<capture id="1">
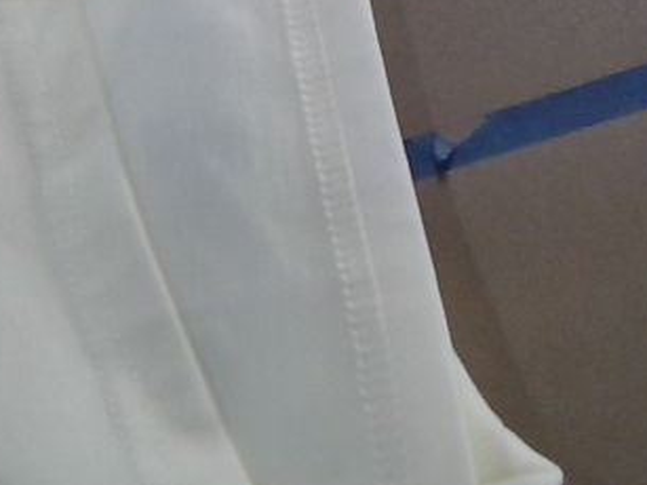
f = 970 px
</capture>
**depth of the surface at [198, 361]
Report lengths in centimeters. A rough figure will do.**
20 cm

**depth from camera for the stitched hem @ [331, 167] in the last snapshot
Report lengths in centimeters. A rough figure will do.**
20 cm

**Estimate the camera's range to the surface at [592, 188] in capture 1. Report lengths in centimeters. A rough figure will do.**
20 cm

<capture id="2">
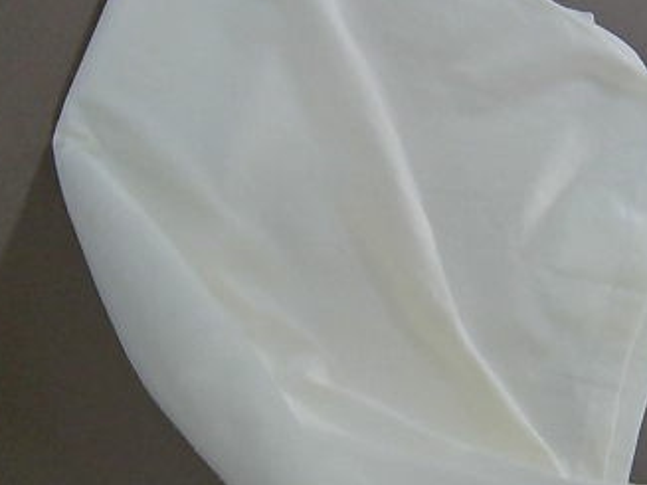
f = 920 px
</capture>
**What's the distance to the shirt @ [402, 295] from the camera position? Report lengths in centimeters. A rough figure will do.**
43 cm

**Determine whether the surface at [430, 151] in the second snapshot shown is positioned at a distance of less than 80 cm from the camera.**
Yep

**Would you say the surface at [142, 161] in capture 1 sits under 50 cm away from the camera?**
Yep

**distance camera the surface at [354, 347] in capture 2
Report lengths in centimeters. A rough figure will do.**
42 cm

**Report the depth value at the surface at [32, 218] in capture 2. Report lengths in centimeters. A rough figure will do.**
38 cm

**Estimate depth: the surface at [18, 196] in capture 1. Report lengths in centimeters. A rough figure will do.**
22 cm

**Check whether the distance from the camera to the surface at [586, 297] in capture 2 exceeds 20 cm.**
Yep

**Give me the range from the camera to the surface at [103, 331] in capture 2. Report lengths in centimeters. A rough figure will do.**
38 cm

